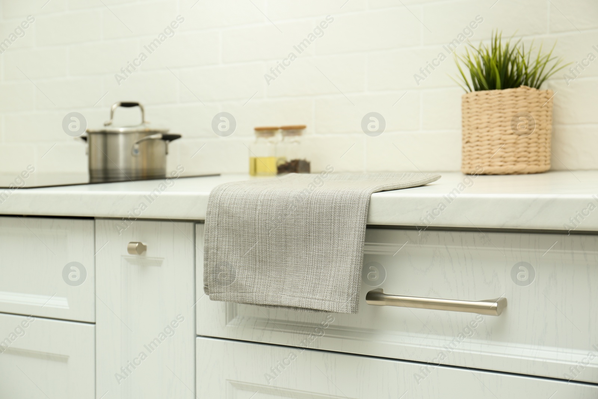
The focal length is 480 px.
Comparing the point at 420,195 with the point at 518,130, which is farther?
the point at 518,130

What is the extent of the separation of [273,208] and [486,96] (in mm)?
626

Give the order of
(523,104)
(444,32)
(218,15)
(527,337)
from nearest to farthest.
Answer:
(527,337) → (523,104) → (444,32) → (218,15)

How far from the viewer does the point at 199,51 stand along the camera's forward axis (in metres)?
1.42

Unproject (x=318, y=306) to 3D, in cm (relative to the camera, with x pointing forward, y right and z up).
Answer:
(57, 2, -13)

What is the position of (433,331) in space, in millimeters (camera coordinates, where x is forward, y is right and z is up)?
(593, 165, -162)

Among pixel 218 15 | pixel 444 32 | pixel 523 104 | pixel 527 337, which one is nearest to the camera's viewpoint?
pixel 527 337

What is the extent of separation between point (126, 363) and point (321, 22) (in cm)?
96

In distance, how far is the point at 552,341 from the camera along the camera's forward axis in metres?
0.54

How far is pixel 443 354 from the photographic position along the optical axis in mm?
582

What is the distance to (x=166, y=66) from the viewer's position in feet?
4.78

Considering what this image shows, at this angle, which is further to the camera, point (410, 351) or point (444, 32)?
point (444, 32)

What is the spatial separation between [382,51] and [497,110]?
1.19 ft

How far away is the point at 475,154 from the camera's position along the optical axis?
1.03 metres

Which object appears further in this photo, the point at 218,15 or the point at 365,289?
the point at 218,15

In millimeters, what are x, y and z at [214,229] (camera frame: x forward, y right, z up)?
(633, -110, -40)

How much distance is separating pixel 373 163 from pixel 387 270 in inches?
26.5

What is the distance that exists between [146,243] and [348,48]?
79 centimetres

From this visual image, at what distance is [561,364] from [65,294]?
2.33 ft

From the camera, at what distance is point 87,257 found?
769 mm

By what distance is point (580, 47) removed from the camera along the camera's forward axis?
42.1 inches

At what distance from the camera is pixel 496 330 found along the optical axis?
0.56m

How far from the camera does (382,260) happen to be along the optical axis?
62 cm
